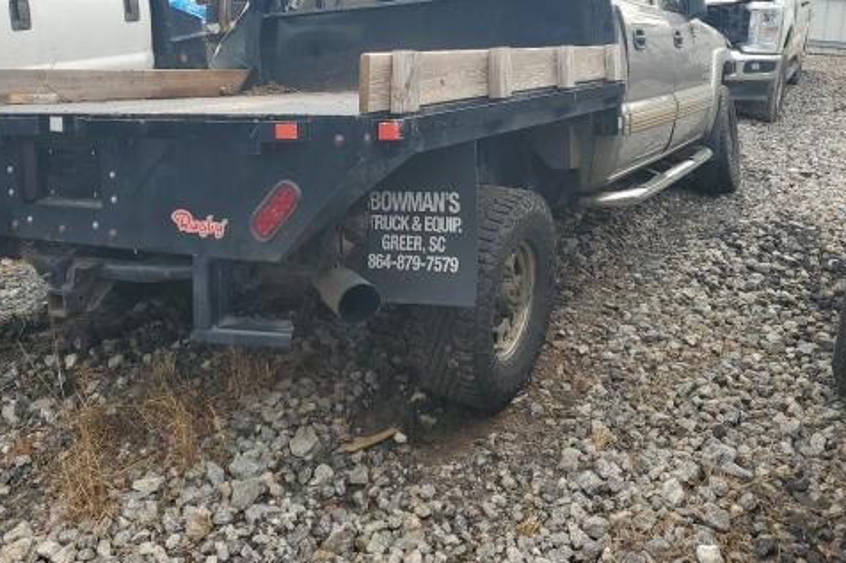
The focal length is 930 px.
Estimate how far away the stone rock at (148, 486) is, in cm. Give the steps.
Opposite edges: (131, 488), (164, 478)
Real span ≈ 11.0 cm
Span in pixels = √((164 - 131)² + (488 - 478)²) = 34 px
Distance = focal length × real span / span in pixels = 930 × 11.0 / 34 = 300.9 cm
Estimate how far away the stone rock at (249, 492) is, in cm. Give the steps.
Opposite edges: (231, 490), (265, 490)
Real span ≈ 10.6 cm
Span in pixels = 265 - 231 = 34 px
Distance = focal length × real span / span in pixels = 930 × 10.6 / 34 = 289.9 cm
